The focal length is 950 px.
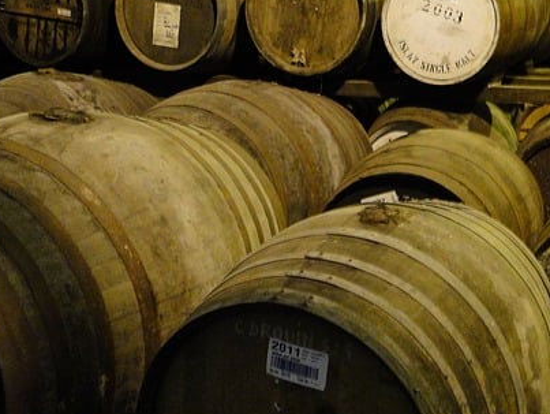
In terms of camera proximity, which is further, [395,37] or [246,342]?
[395,37]

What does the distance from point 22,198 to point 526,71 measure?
5006 millimetres

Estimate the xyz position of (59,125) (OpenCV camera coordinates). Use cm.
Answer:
(-66, -25, 288)

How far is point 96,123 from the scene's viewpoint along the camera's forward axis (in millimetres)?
2959

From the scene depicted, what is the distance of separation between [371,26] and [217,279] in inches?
118

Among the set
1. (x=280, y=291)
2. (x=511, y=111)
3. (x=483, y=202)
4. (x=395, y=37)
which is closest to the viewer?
(x=280, y=291)

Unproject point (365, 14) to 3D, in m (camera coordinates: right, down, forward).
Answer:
(0.51, -1.09, 5.35)

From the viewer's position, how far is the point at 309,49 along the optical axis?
18.0ft

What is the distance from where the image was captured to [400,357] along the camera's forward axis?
2126 millimetres

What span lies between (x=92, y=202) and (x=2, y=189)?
0.25 m

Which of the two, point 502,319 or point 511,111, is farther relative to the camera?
point 511,111

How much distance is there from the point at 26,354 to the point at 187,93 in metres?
2.30

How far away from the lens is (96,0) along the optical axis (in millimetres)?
5758

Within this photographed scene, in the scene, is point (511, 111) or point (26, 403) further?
point (511, 111)

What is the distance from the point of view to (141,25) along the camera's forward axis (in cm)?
570

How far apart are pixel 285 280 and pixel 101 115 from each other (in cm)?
112

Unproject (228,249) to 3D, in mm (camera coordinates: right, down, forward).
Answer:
(-144, 131, 2956)

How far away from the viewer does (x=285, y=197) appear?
4.23m

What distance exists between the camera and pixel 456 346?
2.28 metres

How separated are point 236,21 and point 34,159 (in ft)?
10.6

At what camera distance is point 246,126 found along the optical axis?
427 cm

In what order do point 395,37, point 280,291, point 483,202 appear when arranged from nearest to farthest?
point 280,291 < point 483,202 < point 395,37

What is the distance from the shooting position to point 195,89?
454 cm
